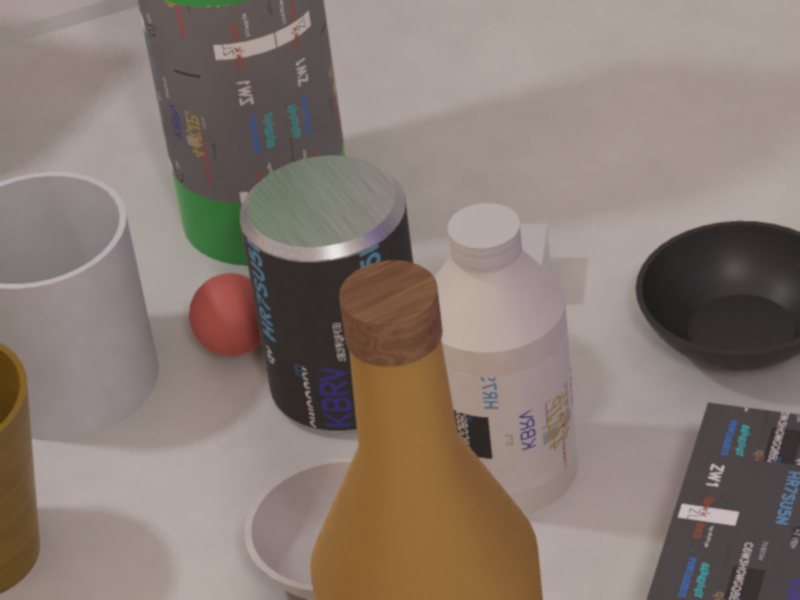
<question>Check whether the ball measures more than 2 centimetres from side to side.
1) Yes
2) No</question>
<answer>1) Yes</answer>
